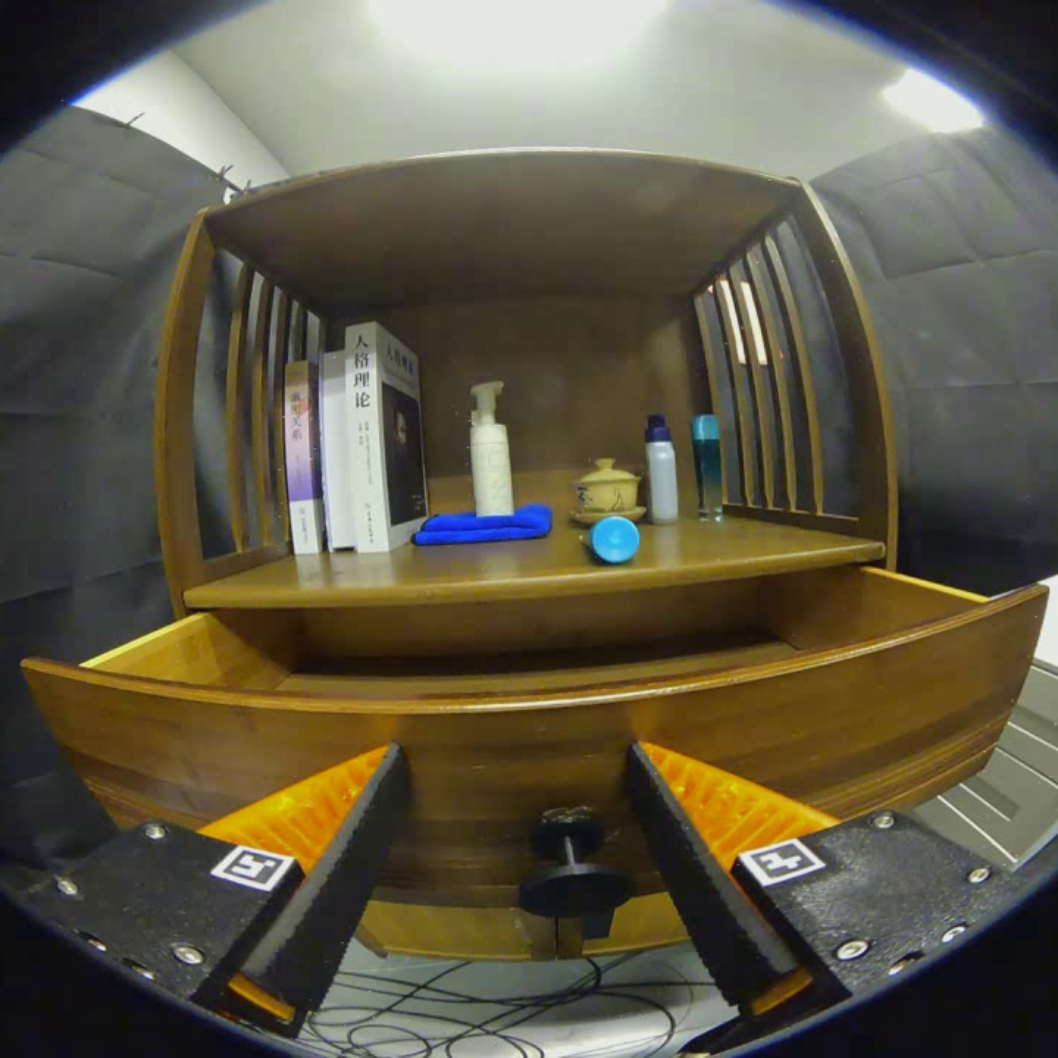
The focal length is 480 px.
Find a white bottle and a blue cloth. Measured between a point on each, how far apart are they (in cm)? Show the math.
White bottle: at (488, 431), depth ≈ 50.7 cm
Blue cloth: at (448, 526), depth ≈ 47.5 cm
Difference across the image ≈ 12.6 cm
Depth difference = 50.7 - 47.5 = 3.2 cm
Distance = √(difference across the image² + depth difference²) = √(12.6² + 3.2²) = 13.0 cm
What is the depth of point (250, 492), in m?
0.412
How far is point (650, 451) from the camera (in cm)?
50.3
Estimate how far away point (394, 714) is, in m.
0.133
